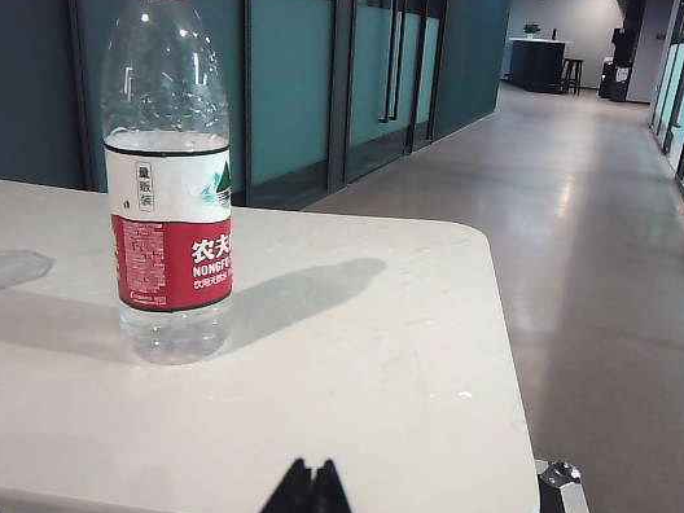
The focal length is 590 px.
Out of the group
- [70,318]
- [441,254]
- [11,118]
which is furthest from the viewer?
[11,118]

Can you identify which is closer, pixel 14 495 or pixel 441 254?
pixel 14 495

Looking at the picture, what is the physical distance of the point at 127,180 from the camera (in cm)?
31.8

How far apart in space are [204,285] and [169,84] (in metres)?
0.11

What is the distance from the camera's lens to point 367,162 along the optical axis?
4.10 meters

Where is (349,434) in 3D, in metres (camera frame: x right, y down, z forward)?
(0.004, 0.091, 0.302)

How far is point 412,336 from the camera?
40.4 cm

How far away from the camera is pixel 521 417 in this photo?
1.049 ft

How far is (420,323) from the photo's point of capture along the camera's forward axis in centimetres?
42.4

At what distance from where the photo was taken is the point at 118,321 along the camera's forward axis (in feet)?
1.33

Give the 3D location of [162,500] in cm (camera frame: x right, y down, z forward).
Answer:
(-7.6, 10.4, 25.6)

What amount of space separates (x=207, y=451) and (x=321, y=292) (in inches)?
7.70

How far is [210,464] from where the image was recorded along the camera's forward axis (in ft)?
0.91

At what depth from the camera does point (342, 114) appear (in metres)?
3.65

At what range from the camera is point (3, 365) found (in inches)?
13.76

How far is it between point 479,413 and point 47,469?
214mm

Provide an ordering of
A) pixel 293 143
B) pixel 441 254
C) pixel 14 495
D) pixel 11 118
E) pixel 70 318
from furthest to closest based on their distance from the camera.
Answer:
1. pixel 293 143
2. pixel 11 118
3. pixel 441 254
4. pixel 70 318
5. pixel 14 495

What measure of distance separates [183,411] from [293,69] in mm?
2944

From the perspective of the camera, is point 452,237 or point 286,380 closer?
point 286,380

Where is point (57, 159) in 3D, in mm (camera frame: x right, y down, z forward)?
(-870, -296, 1869)

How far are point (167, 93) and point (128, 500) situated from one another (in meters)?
0.19

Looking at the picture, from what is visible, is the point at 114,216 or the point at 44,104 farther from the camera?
the point at 44,104

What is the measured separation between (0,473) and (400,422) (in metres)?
0.19
